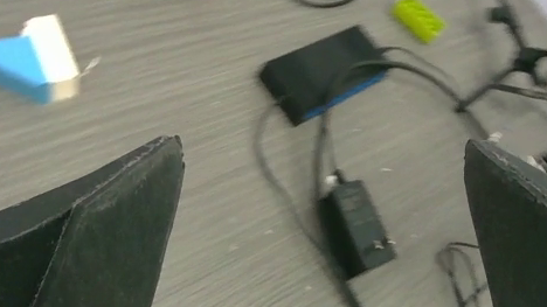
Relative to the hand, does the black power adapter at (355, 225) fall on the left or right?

Right

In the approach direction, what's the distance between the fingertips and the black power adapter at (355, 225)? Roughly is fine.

About 0.10 m

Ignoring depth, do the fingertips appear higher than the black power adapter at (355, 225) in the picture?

Yes

